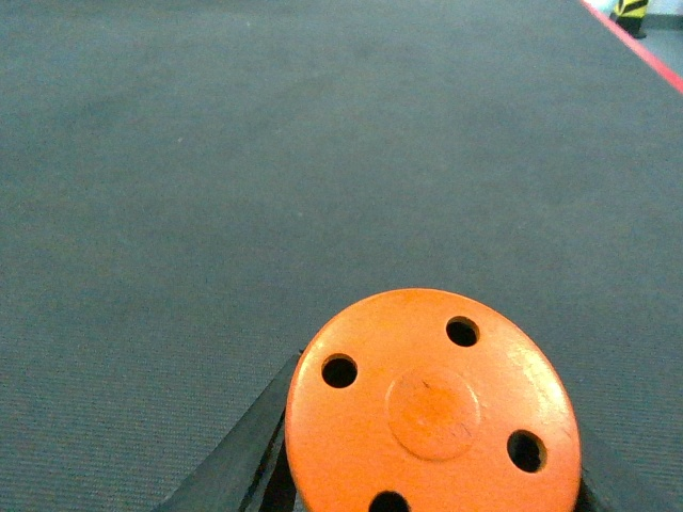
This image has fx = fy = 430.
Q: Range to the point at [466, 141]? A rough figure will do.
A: About 453 millimetres.
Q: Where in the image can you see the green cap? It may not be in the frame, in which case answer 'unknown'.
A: unknown
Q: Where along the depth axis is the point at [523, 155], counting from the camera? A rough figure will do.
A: 436 millimetres.
